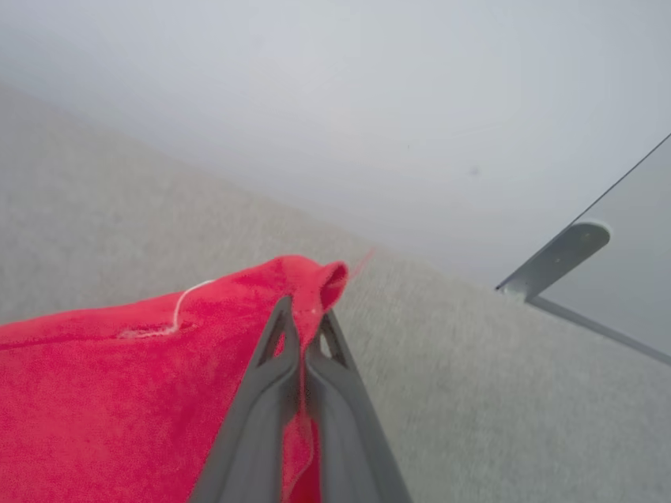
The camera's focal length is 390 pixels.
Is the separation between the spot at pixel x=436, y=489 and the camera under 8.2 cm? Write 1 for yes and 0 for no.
0
